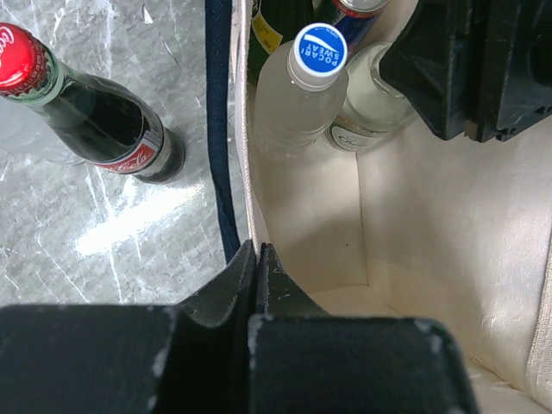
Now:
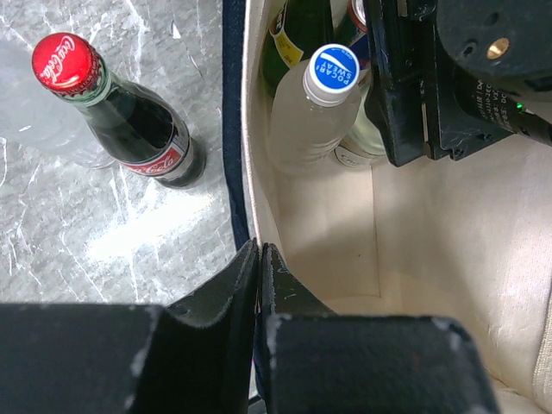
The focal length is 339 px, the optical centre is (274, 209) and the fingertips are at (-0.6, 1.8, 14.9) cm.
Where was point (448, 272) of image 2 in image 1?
[440, 263]
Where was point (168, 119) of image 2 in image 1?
[137, 113]
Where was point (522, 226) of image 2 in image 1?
[514, 214]
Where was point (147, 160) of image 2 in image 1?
[117, 159]
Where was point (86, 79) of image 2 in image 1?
[31, 76]
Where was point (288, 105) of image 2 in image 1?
[272, 92]
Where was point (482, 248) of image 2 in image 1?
[475, 238]
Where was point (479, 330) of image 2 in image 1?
[471, 321]
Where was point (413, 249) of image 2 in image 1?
[400, 238]
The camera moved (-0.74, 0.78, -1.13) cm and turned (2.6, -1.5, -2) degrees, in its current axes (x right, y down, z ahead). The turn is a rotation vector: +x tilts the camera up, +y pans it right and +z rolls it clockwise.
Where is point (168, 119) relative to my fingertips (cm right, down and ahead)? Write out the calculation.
Match in image 1: (137, 113)
Lens distortion: small
Without the rotation = (137, 113) rotated by (-2.6, 1.5, 2) degrees = (152, 126)
Disparity in x = 152 - 168 = -16 px
Pixels from centre = 152 - 274 = -122 px
Depth = (focal length · move right - pixels from centre · move ahead) / disparity = (339 · (-0.74) - (-122) · (-1.13)) / (-16) = (-250.86 - 137.86) / (-16) = -388.72 / (-16) = 24.3 cm
Right of the camera = (x - centre x) · depth / focal length = (168 - 274) · 24.3 / 339 = -7.6 cm
Down from the camera = (y - centre y) · depth / focal length = (119 - 209) · 24.3 / 339 = -6.5 cm
From the fingertips = (right, down, depth) - fingertips = (-7.6, -6.5, 24.3) - (-0.6, 1.8, 14.9) = (-7.0, -8.3, 9.4) cm
Is that point where the fingertips would close? no
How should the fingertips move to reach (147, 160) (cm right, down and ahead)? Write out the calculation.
Match in image 1: (117, 159)
Lens distortion: small
Without the rotation = (117, 159) rotated by (-2.6, 1.5, 2) degrees = (130, 170)
Disparity in x = 130 - 147 = -17 px
Pixels from centre = 130 - 274 = -144 px
Depth = (focal length · move right - pixels from centre · move ahead) / disparity = (339 · (-0.74) - (-144) · (-1.13)) / (-17) = (-250.86 - 162.72) / (-17) = -413.58 / (-17) = 24.3 cm
Right of the camera = (x - centre x) · depth / focal length = (147 - 274) · 24.3 / 339 = -9.1 cm
Down from the camera = (y - centre y) · depth / focal length = (160 - 209) · 24.3 / 339 = -3.5 cm
From the fingertips = (right, down, depth) - fingertips = (-9.1, -3.5, 24.3) - (-0.6, 1.8, 14.9) = (-8.5, -5.3, 9.4) cm
Is that point where the fingertips would close? no
